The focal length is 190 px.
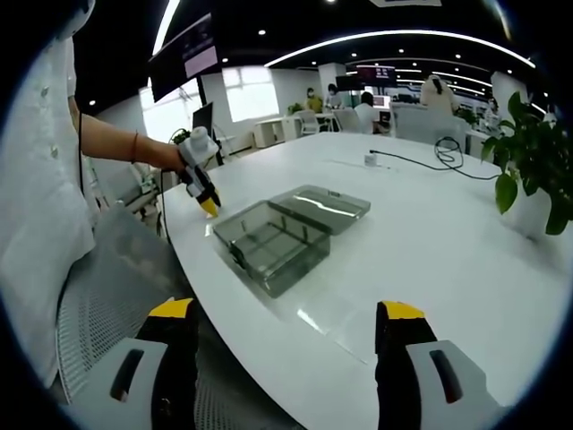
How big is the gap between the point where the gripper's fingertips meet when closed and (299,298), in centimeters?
10.5

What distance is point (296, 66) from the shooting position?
15.898ft

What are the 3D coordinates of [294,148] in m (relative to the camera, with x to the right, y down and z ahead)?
(0.035, -0.372, 0.947)

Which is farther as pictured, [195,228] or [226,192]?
[226,192]

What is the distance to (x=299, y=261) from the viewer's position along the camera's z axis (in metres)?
0.227

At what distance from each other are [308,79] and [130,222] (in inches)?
283.38

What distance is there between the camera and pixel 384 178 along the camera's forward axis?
1.564ft

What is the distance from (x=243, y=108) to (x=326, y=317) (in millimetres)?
5699

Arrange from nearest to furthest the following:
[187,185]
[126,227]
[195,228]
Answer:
[126,227]
[187,185]
[195,228]

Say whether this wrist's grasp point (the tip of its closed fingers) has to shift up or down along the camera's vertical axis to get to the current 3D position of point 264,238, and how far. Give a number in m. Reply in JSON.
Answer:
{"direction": "up", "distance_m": 0.026}

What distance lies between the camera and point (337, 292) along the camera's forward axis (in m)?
0.220

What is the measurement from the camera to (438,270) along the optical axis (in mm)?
200

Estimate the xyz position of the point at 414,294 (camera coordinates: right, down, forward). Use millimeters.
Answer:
(160, 95, 186)

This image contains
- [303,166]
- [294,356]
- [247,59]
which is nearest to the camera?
[294,356]

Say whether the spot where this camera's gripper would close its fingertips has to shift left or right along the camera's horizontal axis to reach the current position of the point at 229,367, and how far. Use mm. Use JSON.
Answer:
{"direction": "left", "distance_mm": 67}

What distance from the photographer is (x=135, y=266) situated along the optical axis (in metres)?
0.212

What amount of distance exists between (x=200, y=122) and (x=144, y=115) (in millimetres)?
4318

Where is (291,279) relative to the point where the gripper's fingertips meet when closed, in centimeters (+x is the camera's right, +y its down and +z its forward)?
(0.1, 1.6, 10.8)

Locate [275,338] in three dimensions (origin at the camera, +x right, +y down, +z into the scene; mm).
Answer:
(-13, 132, 180)

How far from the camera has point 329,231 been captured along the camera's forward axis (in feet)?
0.847

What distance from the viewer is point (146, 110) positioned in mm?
3174

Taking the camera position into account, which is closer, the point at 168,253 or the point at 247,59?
the point at 168,253

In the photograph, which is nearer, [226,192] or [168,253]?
[168,253]

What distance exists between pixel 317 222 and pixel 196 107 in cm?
525.0

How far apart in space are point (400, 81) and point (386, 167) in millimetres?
6576

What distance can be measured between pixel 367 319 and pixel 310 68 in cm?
724.4

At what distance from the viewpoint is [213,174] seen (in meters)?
0.790
